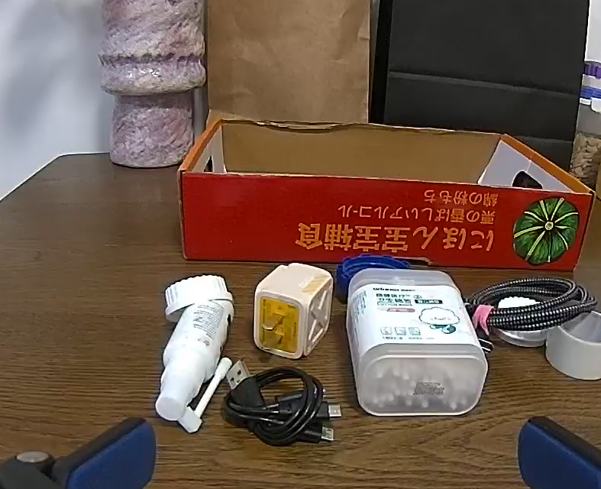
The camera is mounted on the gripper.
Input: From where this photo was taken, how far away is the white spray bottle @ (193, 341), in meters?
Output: roughly 0.283m
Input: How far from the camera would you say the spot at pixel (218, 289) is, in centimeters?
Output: roughly 32.8cm
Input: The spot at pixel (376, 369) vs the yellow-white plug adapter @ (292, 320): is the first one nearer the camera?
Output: yes
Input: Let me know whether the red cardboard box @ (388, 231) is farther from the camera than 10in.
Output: yes
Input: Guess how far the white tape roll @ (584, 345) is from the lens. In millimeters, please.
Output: roughly 296mm
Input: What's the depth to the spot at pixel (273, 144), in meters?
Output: roughly 0.629m
